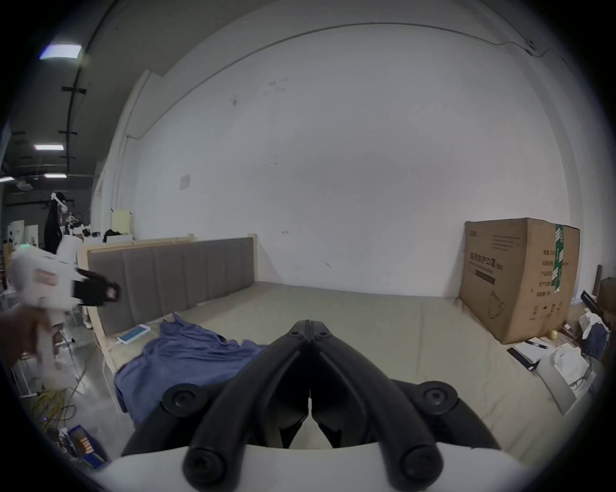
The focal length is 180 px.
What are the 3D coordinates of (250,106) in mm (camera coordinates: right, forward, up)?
(-556, 1368, 1349)

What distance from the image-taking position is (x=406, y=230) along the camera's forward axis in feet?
3.388

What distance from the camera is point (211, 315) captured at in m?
0.761

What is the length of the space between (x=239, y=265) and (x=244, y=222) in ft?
1.338

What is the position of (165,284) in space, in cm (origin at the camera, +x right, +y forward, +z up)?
(-68.8, 69.6, -18.3)

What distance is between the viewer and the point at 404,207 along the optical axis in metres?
1.024

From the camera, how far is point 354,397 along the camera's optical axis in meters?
0.049

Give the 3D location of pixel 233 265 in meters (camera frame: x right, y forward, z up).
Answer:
(-0.503, 1.165, -0.128)

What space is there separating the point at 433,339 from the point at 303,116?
161.5cm

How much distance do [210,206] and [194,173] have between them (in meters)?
0.519

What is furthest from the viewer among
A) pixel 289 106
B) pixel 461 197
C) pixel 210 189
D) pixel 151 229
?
pixel 151 229

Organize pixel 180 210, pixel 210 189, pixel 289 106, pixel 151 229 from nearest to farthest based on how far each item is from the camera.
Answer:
pixel 289 106 < pixel 210 189 < pixel 180 210 < pixel 151 229

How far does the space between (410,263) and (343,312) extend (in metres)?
0.553

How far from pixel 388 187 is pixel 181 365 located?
1.333m

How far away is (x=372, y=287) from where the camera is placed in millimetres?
1135

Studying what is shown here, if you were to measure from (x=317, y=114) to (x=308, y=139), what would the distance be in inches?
9.09

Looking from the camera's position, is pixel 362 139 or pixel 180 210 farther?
pixel 180 210

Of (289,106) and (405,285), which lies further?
(289,106)

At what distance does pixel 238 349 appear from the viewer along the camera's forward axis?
50.5 centimetres

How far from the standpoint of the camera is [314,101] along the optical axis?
1151mm

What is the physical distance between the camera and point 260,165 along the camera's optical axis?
1.364 meters

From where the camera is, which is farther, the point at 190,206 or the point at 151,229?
the point at 151,229

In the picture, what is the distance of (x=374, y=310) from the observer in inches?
33.95
